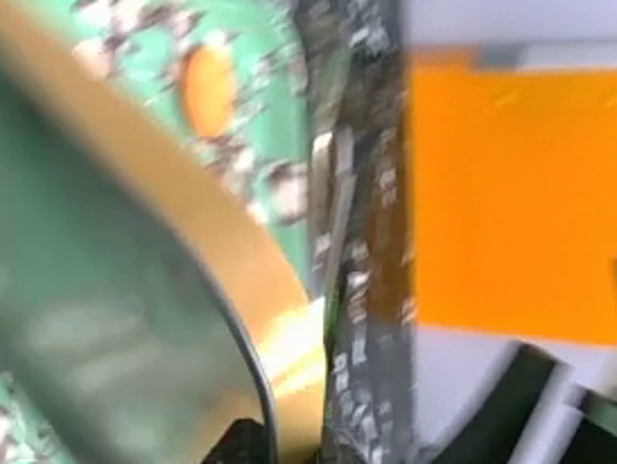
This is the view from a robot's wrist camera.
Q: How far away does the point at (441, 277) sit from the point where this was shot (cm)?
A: 78.9 centimetres.
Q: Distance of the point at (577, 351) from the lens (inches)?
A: 30.0 inches.
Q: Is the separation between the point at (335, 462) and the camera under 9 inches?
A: Yes.
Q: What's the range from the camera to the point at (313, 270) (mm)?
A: 551 millimetres.
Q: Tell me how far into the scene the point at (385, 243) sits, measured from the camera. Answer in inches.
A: 27.8 inches.
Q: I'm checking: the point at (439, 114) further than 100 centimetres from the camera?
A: No.
